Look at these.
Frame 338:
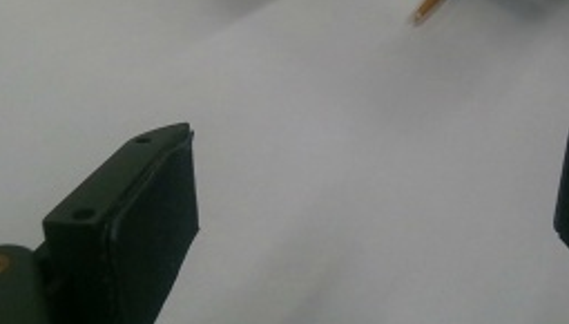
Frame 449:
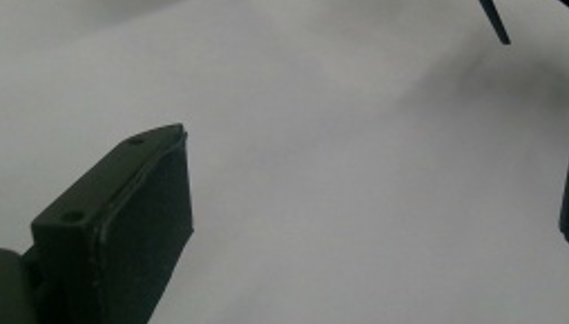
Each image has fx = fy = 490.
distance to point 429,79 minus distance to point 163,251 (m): 0.230
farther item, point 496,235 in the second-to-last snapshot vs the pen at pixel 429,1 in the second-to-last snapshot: pen at pixel 429,1 in the second-to-last snapshot
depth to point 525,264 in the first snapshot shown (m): 0.187
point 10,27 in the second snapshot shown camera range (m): 0.221
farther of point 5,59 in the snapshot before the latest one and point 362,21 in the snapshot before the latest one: point 362,21 in the snapshot before the latest one
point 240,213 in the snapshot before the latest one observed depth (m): 0.191
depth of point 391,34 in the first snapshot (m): 0.271
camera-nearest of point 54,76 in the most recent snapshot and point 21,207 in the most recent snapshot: point 21,207 in the most recent snapshot
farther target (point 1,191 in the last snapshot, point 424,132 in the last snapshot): point 424,132 in the last snapshot
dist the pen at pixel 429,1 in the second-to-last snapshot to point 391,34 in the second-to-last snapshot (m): 0.042
